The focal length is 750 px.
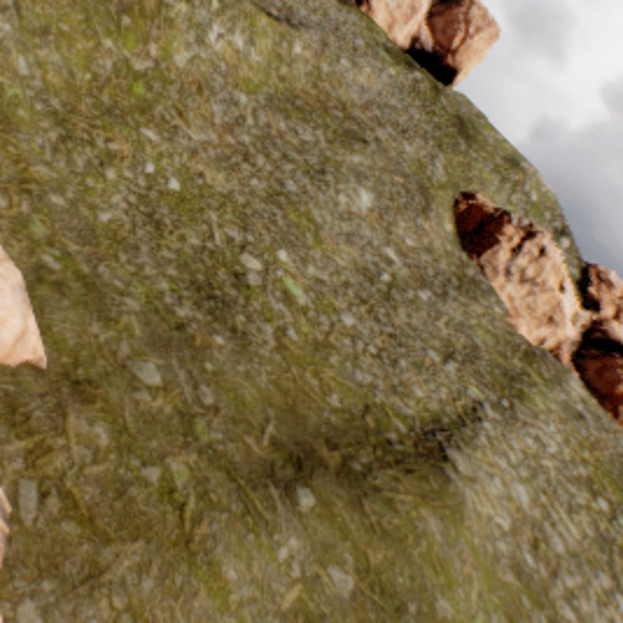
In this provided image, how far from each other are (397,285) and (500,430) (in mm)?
10963

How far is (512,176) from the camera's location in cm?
8160

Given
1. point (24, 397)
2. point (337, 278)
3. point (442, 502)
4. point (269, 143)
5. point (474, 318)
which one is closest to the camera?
point (24, 397)

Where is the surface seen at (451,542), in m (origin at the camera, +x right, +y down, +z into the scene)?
(4.82, 8.16, 29.45)

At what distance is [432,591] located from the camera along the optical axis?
26.8 m

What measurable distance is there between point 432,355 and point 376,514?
17137 millimetres

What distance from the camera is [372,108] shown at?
67.4 metres

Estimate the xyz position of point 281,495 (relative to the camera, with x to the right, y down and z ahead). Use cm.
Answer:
(-115, 575, 2497)

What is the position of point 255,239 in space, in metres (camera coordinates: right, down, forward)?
(-3.11, -3.98, 39.21)

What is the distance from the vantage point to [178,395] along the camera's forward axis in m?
25.3

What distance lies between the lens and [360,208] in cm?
5165

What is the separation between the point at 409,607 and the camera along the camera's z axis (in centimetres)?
2554

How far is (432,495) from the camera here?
30748 millimetres

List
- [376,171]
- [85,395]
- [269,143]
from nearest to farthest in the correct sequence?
[85,395] < [269,143] < [376,171]

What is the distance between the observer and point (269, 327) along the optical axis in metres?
33.9

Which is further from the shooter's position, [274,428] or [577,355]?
[577,355]

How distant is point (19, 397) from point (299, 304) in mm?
19285

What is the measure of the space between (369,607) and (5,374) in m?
13.0

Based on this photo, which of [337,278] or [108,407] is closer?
[108,407]

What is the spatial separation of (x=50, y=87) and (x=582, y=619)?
32919 mm

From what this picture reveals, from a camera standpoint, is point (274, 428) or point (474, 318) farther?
point (474, 318)

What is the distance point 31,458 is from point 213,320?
13.1 m

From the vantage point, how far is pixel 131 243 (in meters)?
31.1
